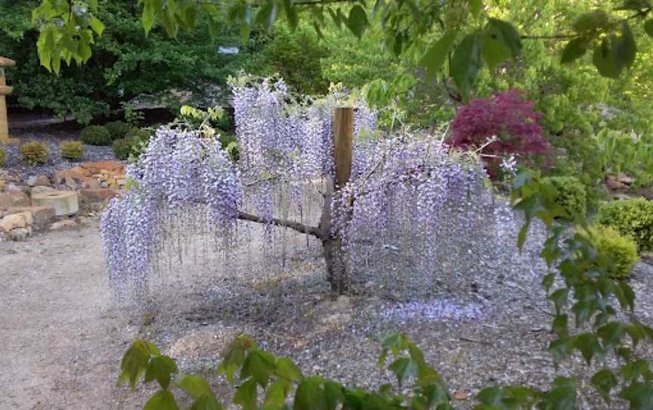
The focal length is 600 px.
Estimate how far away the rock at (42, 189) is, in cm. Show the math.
Edges: (30, 192), (55, 189)
Physical size ~ 30.0 cm
Apparent size = sqrt((55 - 30)**2 + (192 - 189)**2) = 25 px
Distance = focal length * physical size / apparent size = 600 * 30.0 / 25 = 720.0 cm
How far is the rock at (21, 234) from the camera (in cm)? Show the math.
Edges: (8, 236), (31, 232)
Physical size ~ 23.9 cm
Apparent size = sqrt((31 - 8)**2 + (236 - 232)**2) = 23 px
Distance = focal length * physical size / apparent size = 600 * 23.9 / 23 = 623.5 cm
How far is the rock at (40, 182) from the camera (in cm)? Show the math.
Edges: (26, 181), (51, 182)
Physical size ~ 31.4 cm
Apparent size = sqrt((51 - 26)**2 + (182 - 181)**2) = 25 px
Distance = focal length * physical size / apparent size = 600 * 31.4 / 25 = 753.6 cm
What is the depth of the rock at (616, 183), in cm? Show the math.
Edges: (604, 182), (630, 182)
Physical size ~ 39.0 cm
Apparent size = 630 - 604 = 26 px
Distance = focal length * physical size / apparent size = 600 * 39.0 / 26 = 900.0 cm
